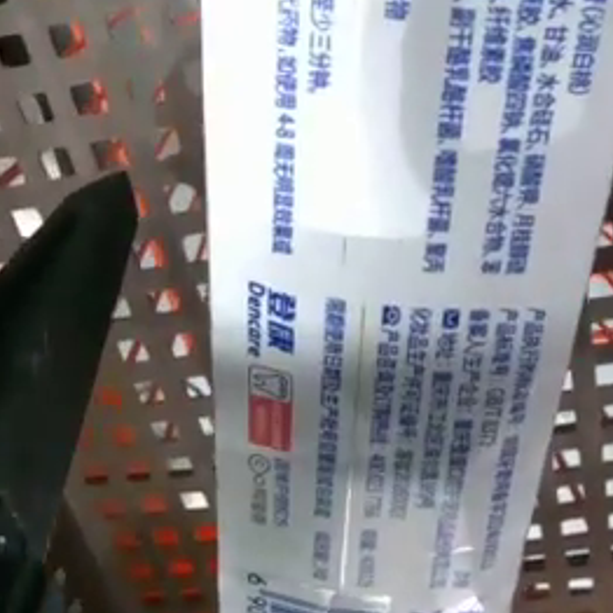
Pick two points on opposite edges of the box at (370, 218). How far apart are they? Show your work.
True size ≈ 4.2 cm
Edges: (209, 218), (602, 218)
Size in pixels = 602 − 209 = 393 px
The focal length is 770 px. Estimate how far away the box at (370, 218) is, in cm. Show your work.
Distance from the camera = focal length × true size ÷ size in pixels = 770 × 4.2 ÷ 393 = 8.2 cm
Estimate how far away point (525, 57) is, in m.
0.073
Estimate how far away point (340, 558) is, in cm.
10.1
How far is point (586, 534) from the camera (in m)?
0.188
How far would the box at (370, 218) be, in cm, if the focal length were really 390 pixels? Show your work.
Distance from the camera = focal length × true size ÷ size in pixels = 390 × 4.2 ÷ 393 = 4.2 cm
